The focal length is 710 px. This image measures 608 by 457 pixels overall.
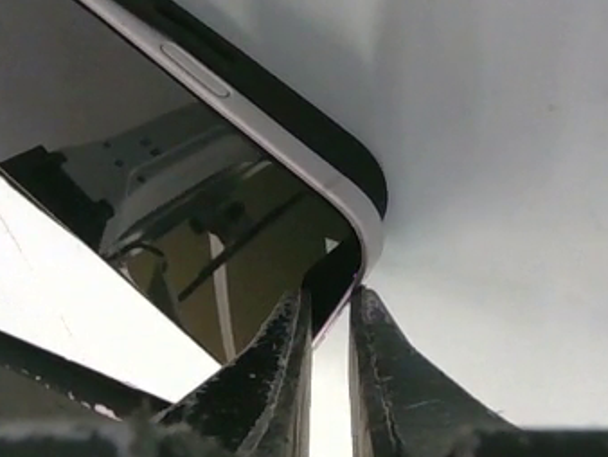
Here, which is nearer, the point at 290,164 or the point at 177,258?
the point at 290,164

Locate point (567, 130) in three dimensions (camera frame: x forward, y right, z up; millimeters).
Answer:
(122, 47, 18)

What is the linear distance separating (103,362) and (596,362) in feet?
0.572

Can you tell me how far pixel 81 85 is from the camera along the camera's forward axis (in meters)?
0.163

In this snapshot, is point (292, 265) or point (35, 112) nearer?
point (292, 265)

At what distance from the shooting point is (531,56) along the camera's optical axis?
11.9 cm

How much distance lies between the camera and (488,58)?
0.403ft

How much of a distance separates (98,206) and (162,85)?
0.165ft

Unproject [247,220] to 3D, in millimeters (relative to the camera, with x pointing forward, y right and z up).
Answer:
(155, -13, 2)

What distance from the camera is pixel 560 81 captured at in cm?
11.8

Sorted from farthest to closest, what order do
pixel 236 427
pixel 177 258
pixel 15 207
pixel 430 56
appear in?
1. pixel 15 207
2. pixel 177 258
3. pixel 430 56
4. pixel 236 427

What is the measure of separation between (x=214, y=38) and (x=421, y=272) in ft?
0.224

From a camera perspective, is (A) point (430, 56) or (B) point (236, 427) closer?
(B) point (236, 427)

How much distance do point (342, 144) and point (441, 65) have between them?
27mm

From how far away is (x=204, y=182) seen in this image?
15.7cm

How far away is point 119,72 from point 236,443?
0.347 feet

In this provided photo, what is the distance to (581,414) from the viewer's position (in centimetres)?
15.1

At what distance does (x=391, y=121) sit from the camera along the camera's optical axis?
0.141m

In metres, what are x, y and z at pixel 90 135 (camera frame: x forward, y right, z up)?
(0.171, -0.052, 0.023)

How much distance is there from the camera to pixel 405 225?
0.152 meters

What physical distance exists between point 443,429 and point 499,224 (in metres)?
0.073

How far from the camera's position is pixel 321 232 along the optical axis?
0.145 meters

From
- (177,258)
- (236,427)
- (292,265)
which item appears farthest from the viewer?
(177,258)
